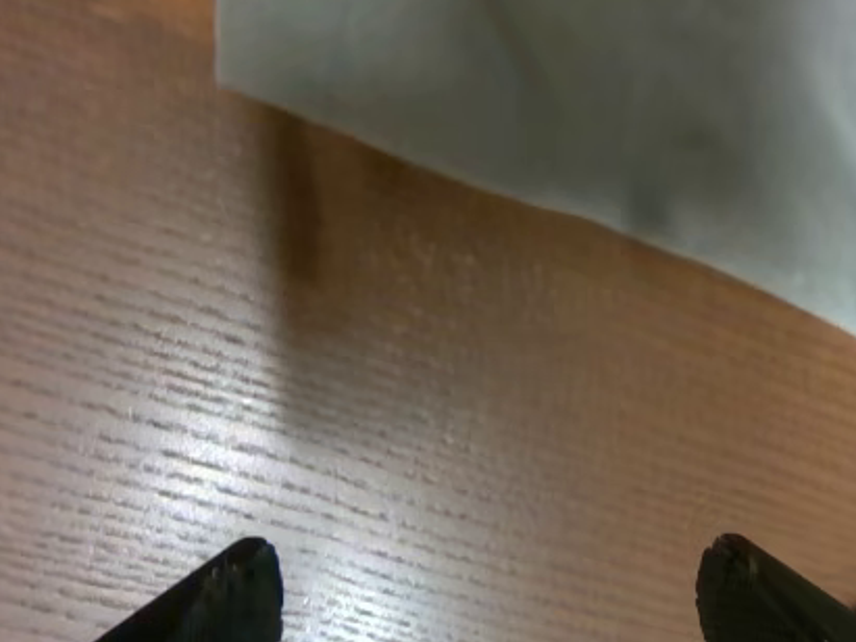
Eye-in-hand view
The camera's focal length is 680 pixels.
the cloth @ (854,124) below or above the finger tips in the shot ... above
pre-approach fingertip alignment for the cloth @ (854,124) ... 0.08 m to the right / 0.05 m up
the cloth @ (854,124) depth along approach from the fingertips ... 0.08 m
